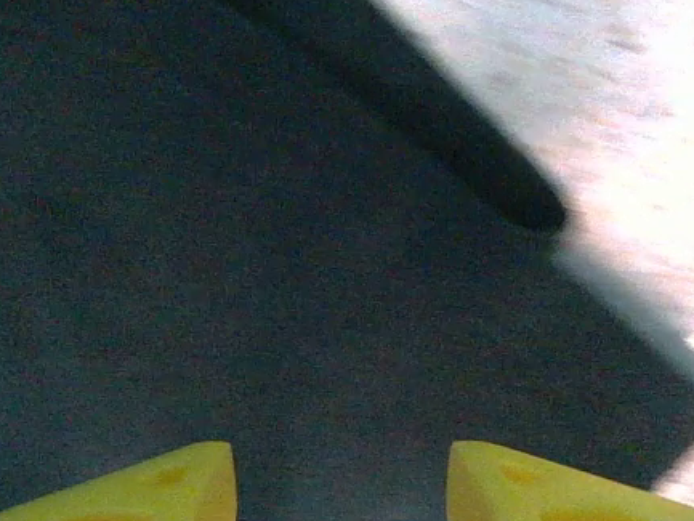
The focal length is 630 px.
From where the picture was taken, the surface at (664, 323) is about 13 centimeters away.
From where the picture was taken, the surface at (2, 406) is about 18 centimeters away.
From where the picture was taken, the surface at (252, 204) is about 14 centimeters away.
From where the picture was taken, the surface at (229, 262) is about 14 centimeters away.
